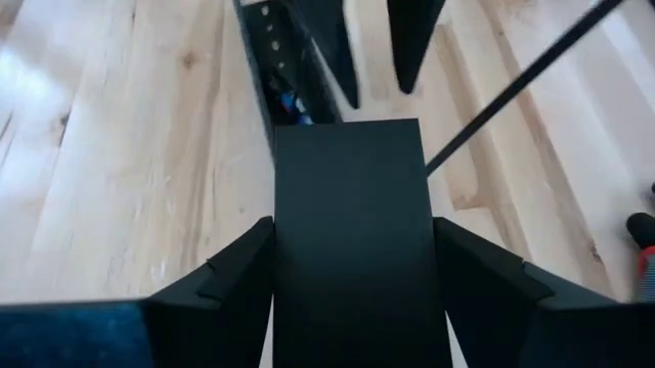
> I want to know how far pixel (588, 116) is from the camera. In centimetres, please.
Roughly 26 centimetres.
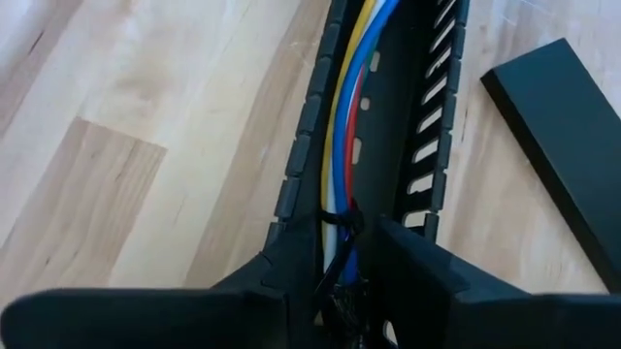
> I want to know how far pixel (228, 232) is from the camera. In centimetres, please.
Roughly 13 centimetres.
